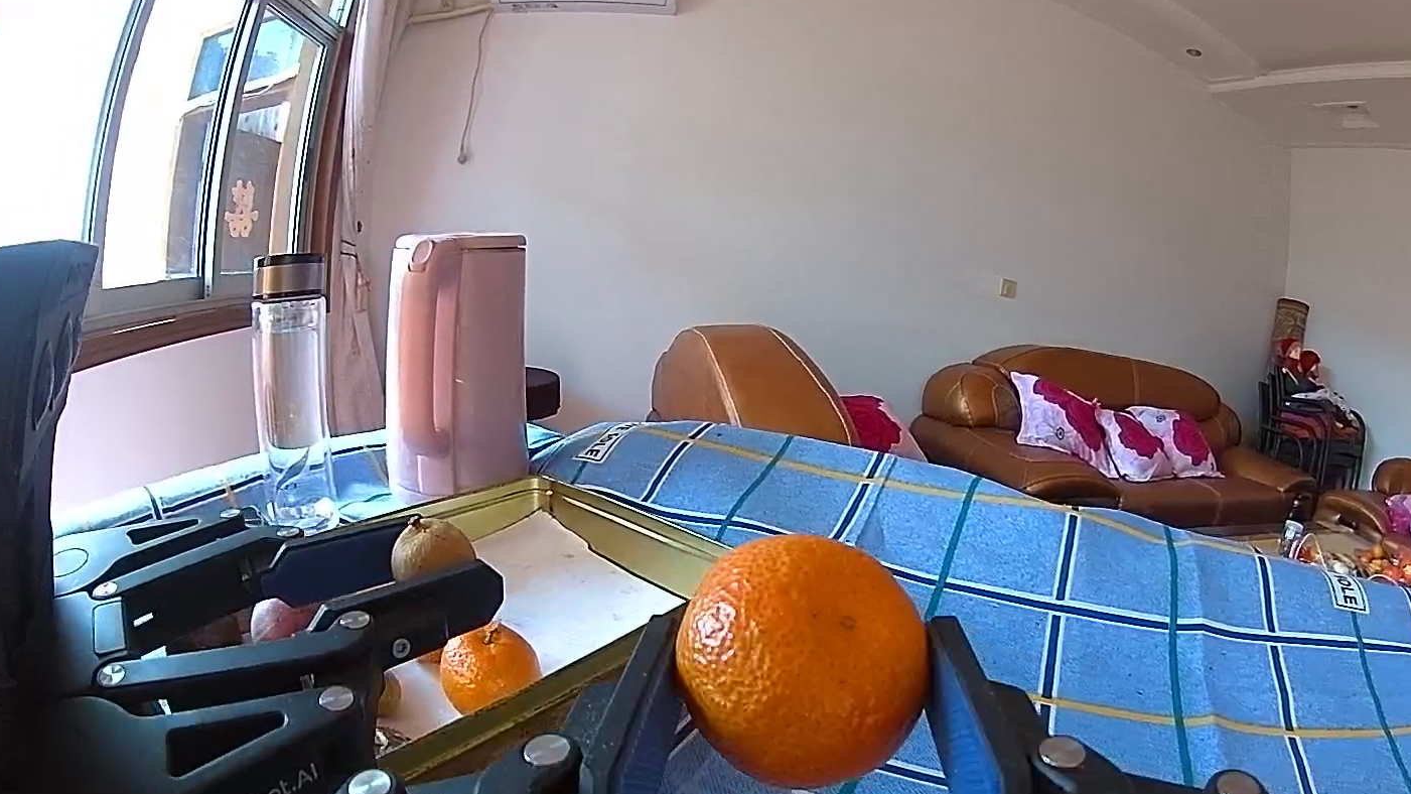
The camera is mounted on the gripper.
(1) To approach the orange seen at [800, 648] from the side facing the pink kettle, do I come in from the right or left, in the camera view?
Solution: left
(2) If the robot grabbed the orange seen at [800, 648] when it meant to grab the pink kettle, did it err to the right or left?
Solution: right
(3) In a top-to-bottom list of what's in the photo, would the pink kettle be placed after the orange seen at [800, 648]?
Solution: no
